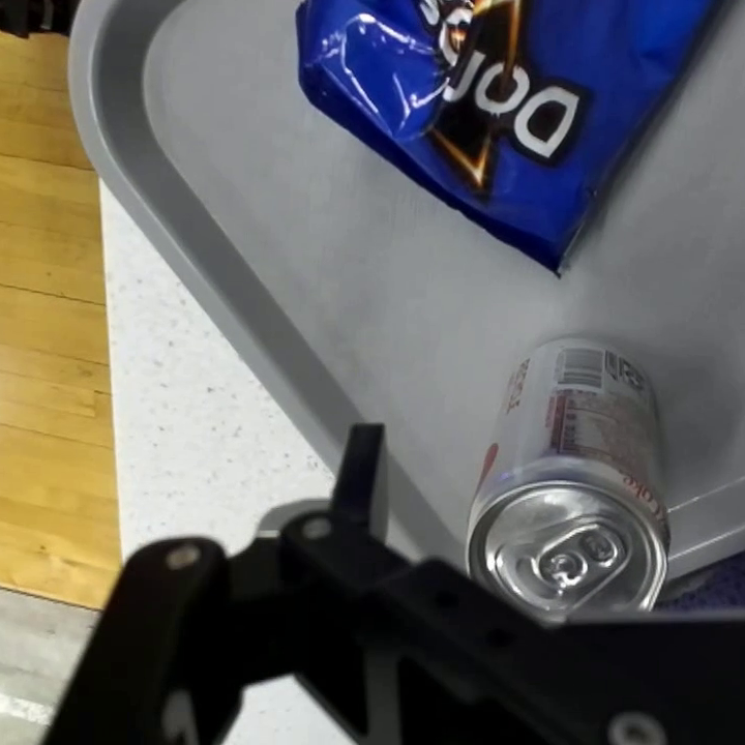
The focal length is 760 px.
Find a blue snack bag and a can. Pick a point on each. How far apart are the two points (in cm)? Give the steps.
Blue snack bag: pixel (499, 91), depth ≈ 21.4 cm
Can: pixel (568, 513), depth ≈ 20.8 cm
Difference across the image ≈ 11.9 cm
Depth difference = 21.4 - 20.8 = 0.6 cm
Distance = √(difference across the image² + depth difference²) = √(11.9² + 0.6²) = 11.9 cm
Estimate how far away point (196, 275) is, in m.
0.294
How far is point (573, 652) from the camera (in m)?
0.081
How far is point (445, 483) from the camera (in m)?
0.326
